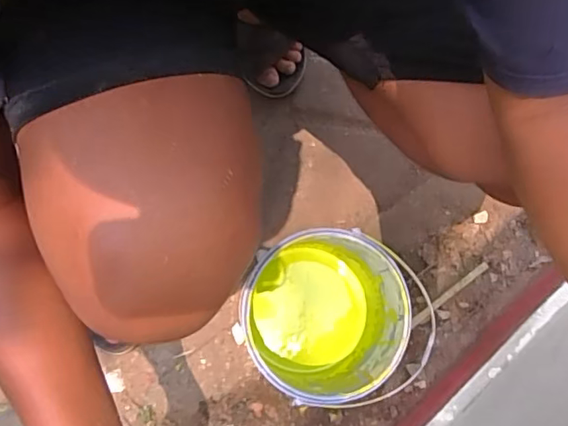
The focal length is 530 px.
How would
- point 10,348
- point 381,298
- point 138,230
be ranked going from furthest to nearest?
point 381,298, point 10,348, point 138,230

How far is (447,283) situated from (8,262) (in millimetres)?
575

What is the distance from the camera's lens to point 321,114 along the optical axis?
0.801 metres

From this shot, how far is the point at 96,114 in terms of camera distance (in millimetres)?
269

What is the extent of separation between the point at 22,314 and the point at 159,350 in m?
0.383

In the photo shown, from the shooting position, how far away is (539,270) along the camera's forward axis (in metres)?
0.745

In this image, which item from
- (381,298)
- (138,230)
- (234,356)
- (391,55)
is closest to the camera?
(138,230)

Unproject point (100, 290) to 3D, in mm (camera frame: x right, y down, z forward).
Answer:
(-90, 38, 260)

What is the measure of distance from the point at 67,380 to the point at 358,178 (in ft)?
1.687

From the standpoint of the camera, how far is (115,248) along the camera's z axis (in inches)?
9.81

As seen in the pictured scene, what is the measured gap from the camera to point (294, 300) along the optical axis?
749mm

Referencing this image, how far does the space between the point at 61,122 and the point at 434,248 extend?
595 mm

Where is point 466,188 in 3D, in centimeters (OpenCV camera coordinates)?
(26.7, -3.6, 77.3)

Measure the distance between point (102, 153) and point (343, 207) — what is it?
54.7cm

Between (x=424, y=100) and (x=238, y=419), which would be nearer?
(x=424, y=100)

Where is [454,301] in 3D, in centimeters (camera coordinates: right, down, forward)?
(24.4, 12.7, 75.3)

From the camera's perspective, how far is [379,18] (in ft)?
1.544

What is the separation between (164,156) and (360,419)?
1.864 ft

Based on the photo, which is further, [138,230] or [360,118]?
[360,118]

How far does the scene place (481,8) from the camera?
12.41 inches

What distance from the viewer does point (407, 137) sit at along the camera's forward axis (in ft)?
1.783

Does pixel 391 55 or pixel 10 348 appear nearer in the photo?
pixel 10 348

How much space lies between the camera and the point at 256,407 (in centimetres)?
71.4
